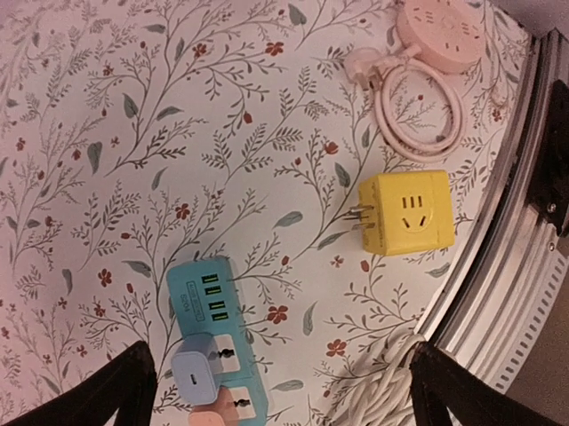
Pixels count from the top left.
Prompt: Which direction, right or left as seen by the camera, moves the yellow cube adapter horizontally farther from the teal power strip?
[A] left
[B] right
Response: B

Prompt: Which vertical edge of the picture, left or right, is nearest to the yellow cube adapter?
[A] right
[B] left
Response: A

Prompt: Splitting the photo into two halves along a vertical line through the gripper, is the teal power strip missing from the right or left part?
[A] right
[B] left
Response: A

